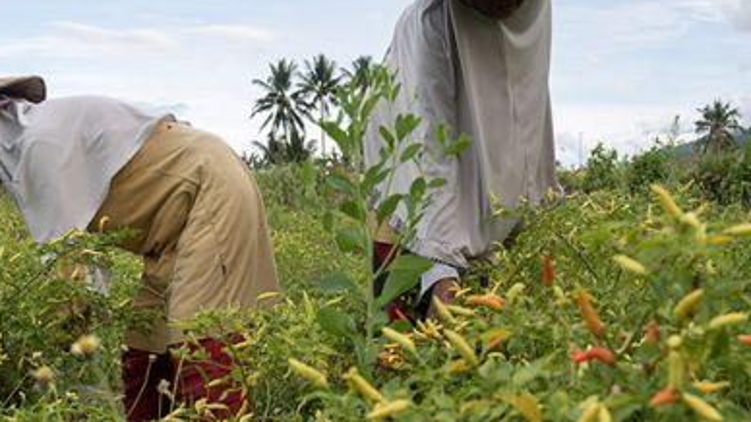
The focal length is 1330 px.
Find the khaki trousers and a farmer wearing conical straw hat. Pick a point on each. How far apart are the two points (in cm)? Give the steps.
Khaki trousers: at (188, 233), depth ≈ 364.2 cm
Farmer wearing conical straw hat: at (473, 82), depth ≈ 346.7 cm
Gap in the image plane ≈ 86.4 cm
Depth gap = 364.2 − 346.7 = 17.5 cm
Total distance = √(gap in the image plane² + depth gap²) = √(86.4² + 17.5²) = 88.2 cm
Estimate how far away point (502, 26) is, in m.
3.437
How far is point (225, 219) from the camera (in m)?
3.621
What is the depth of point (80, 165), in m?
3.561
